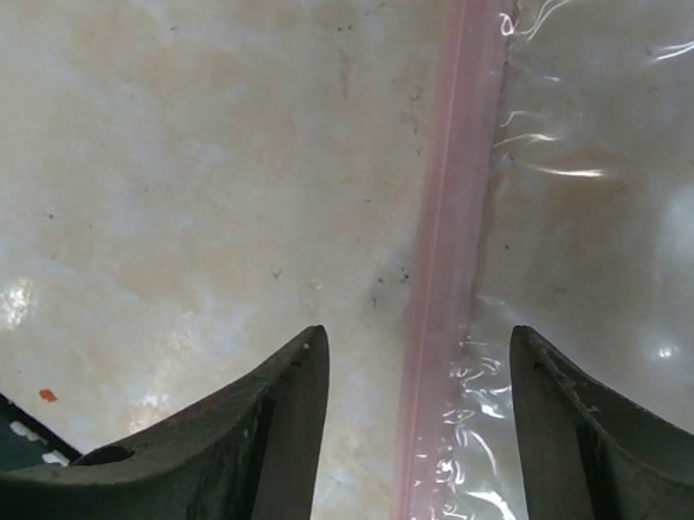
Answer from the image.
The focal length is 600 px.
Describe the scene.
Two dark gripper fingers hang over a glossy, mottled beige surface dotted with small dark specks. A clear plastic bag with a pink zip strip lies on the right, the strip running from top to bottom between the fingers. A small orange-red fleck and part of a dark green item with white bits are at the lower left.

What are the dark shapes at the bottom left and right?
The gripper's fingers

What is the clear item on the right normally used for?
Storing and sealing small items

how far apart pixel [341, 508] and the pink zipper located at [459, 168]
Reply in plain English.
The estimated distance from the pink zipper located at [459, 168] to pixel [341, 508] is 11.5 centimetres.

How much more distant from the viewpoint is pixel [276, 43] than pixel [654, 232]? Reply in plain English.
Pixel [276, 43] is more remote from the camera than pixel [654, 232] by 2.8 centimetres.

What's the z-distance of the pink zipper located at [459, 168] from the camera? Reply in plain English.
From where the picture was taken, the pink zipper located at [459, 168] is about 15.2 centimetres away.

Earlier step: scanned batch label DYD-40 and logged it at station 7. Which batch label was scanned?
The scanned batch label was DYD-40.

Looking at this photo, what's the depth of pixel [266, 168]? Reply in plain English.
The camera depth at pixel [266, 168] is 17.5 centimetres.

